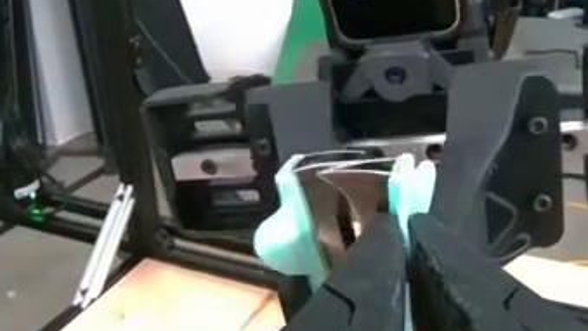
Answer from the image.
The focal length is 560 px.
viewer distance to the surface at x=177, y=328:
65.7 centimeters
the surface at x=583, y=240 to the surface at x=294, y=285 dist:
253.4 centimeters
depth order the surface at x=294, y=285 vs the surface at x=583, y=240 - farther:
The surface at x=583, y=240
dist the surface at x=177, y=328 to the surface at x=323, y=246:
57.7 centimeters
less depth (the surface at x=195, y=245 vs the surface at x=42, y=70):
The surface at x=195, y=245
which farther the surface at x=578, y=298 or the surface at x=323, y=246:
The surface at x=578, y=298
